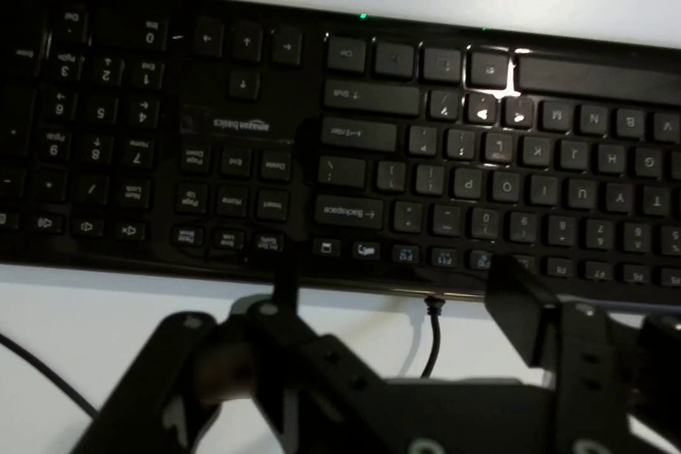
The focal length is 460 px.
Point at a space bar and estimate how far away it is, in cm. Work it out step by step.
Pixel: (612, 81)
Edge pixels: (611, 98), (614, 67)
Size in the image = √((614 - 611)² + (98 - 67)²) = 31 px
Actual size ≈ 1.6 cm
Depth = focal length · actual size / size in the image = 460 · 1.6 / 31 = 23.7 cm
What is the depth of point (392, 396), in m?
0.081
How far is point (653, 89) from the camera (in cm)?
23.2
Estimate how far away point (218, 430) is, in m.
0.237
